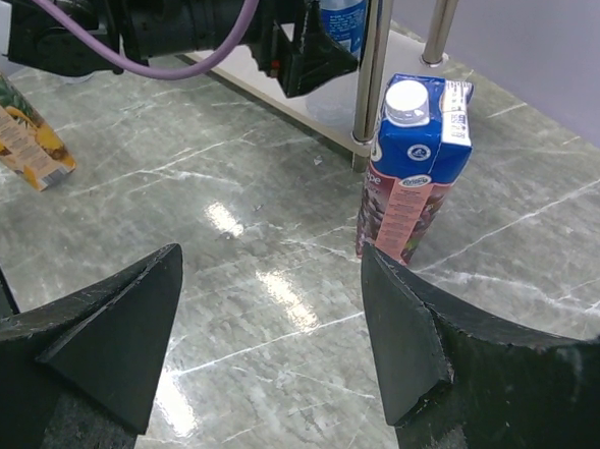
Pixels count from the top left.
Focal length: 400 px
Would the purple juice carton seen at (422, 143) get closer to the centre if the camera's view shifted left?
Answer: no
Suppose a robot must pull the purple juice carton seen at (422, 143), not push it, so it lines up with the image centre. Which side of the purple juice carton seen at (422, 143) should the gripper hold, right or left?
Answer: left
